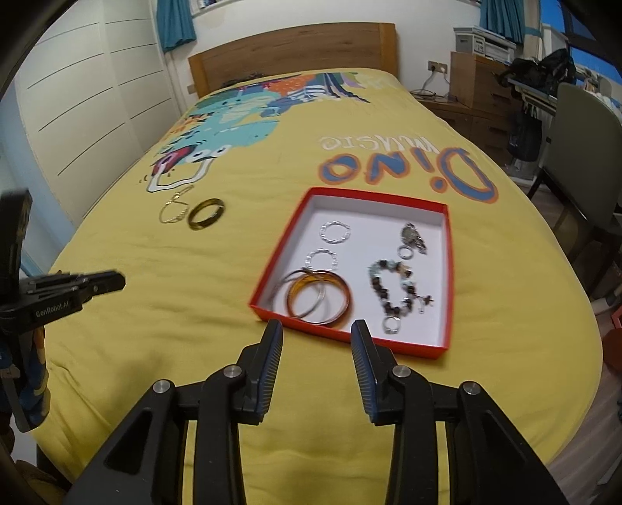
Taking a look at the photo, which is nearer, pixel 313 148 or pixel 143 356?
pixel 143 356

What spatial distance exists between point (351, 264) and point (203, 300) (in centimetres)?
19.8

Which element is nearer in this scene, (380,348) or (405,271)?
(380,348)

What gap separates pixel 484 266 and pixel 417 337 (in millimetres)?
142

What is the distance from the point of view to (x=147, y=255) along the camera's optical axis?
36.9 centimetres

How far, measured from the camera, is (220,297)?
288 mm

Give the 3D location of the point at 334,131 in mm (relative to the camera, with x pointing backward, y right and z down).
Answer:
(-592, 52, -369)

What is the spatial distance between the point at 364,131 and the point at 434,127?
0.252 metres

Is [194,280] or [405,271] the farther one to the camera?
[194,280]

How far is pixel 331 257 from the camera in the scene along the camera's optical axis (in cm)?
31.2

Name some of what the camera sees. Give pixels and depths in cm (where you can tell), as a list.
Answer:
- watch (412, 235): 30.0 cm
- amber bangle (344, 301)
- dark olive bangle (206, 214)
- thin silver hoop (284, 282)
- beaded bracelet (383, 291)
- grey chair (583, 128)

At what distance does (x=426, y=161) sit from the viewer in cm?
43.1

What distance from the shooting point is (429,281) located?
0.267m

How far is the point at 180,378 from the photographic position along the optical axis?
0.222m

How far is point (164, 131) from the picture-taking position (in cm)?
142.6

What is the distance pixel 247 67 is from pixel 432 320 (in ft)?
6.539

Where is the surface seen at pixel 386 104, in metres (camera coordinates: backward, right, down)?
(-0.816, 0.295, -0.675)

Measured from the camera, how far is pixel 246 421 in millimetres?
63
